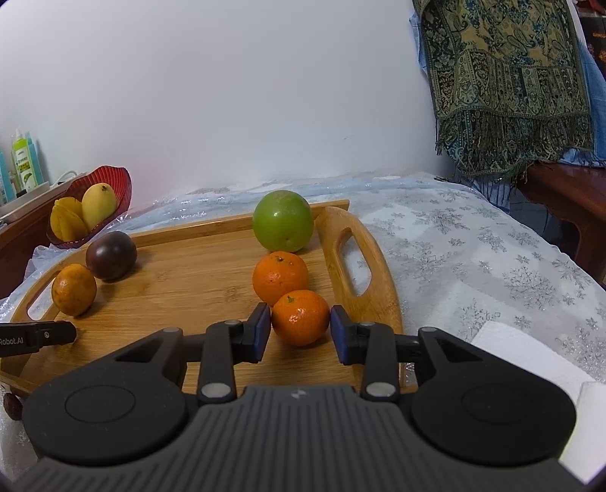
Q1. What's the camera's distance to the patterned scarf at [503, 83]?
A1. About 442 millimeters from the camera.

Q2. depth from camera for the pale snowflake cloth at [492, 246]
A2. 252 millimeters.

Q3. how far is the patterned scarf at [503, 83] from the pale snowflake cloth at [492, 246] in real life
A3. Just about 488 millimeters.

Q4. Which is the more faraway one, the point at [475, 28] or the green round fruit at [283, 221]?
A4. That would be the point at [475, 28].

Q5. Distance of the point at [114, 338] from the lens?
A5. Depth: 188 millimeters.

Q6. Pick the farther one: the point at [428, 311] or the point at [138, 213].
A6. The point at [138, 213].

Q7. From this vantage point, how far off is the point at [163, 253]?
A7. It's 306 millimeters away.

Q8. How far does the camera sit from the point at [71, 248]?
A8. That's 380 millimeters.

